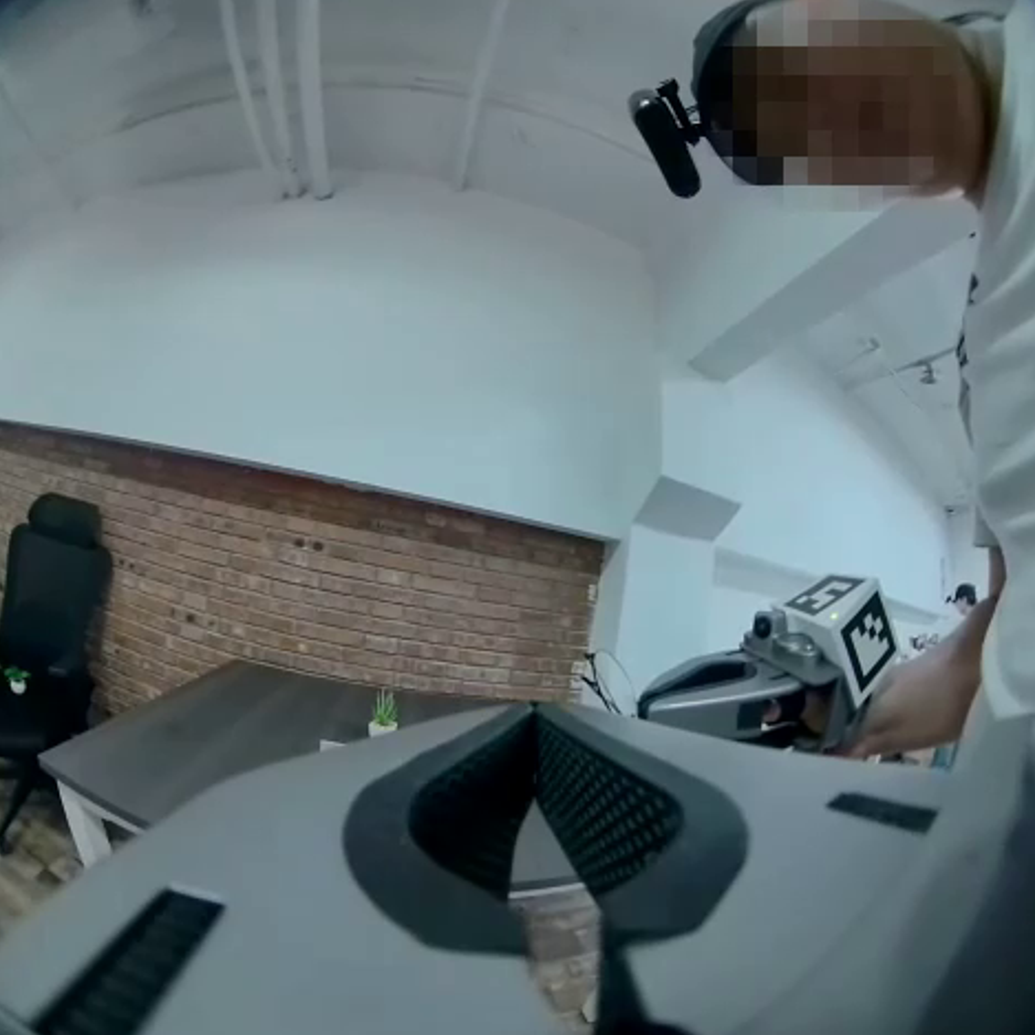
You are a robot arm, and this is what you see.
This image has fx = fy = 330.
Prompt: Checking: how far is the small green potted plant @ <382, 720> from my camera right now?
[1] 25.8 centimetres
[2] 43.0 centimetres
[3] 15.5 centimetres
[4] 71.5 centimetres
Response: [4]

